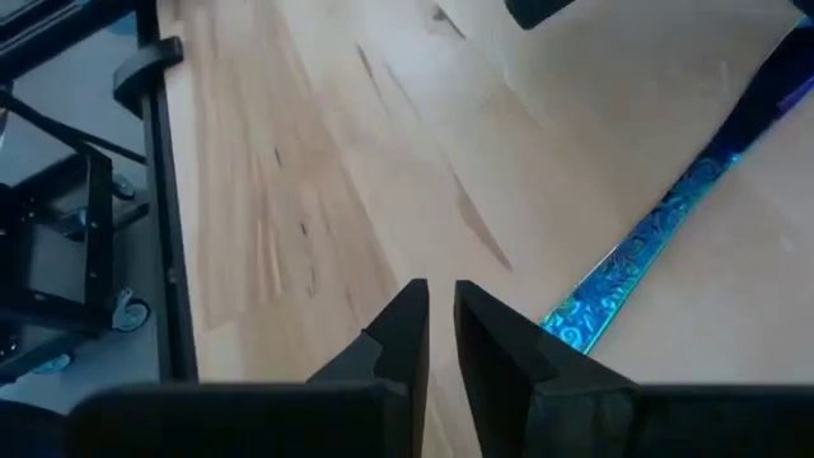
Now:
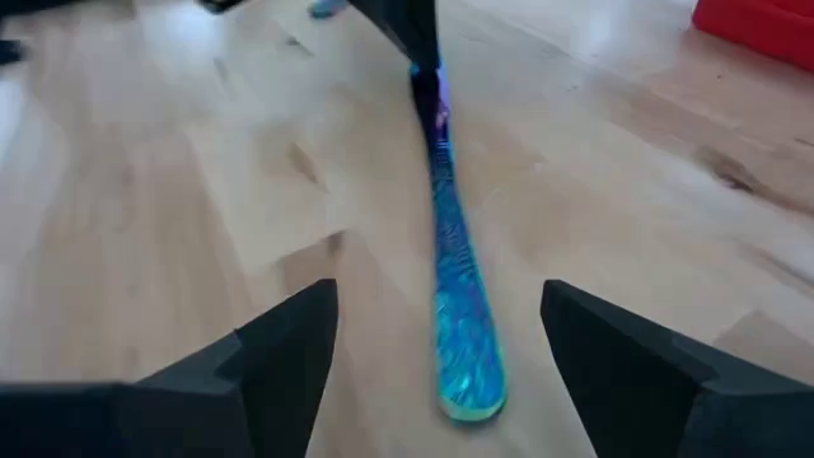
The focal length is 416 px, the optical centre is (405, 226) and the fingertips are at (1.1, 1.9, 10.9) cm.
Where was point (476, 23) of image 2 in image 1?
out of view
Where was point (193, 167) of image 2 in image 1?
[357, 207]
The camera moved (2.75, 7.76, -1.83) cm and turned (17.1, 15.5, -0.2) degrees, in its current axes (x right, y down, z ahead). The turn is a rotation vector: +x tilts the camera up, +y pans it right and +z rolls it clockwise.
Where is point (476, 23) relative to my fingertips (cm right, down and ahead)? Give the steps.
Match in image 1: out of view, so can't triangulate
Estimated depth ≈ 28.6 cm
Right of the camera = (x - centre x) * depth / focal length = (476 - 405) * 28.6 / 416 = 4.9 cm
Down from the camera = (y - centre y) * depth / focal length = (23 - 226) * 28.6 / 416 = -14.0 cm
Offset = (right, down, depth) - fingertips = (4.9, -14.0, 28.6) - (1.1, 1.9, 10.9) = (3.8, -15.9, 17.7) cm
Between the fingers? no
